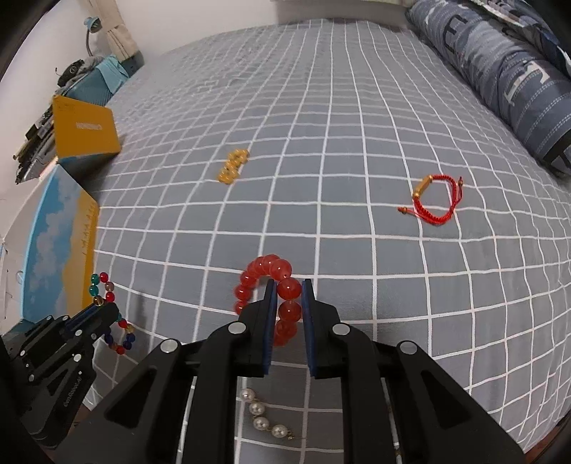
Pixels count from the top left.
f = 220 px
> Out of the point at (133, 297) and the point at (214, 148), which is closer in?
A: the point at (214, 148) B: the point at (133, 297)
B: the point at (133, 297)
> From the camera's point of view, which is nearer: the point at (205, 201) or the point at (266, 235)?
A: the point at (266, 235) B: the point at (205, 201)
A: the point at (266, 235)
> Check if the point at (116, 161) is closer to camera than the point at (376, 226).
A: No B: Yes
A: No
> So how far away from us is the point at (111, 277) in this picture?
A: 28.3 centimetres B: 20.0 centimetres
B: 20.0 centimetres
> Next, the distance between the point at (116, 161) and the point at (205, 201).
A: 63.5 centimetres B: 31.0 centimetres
B: 31.0 centimetres
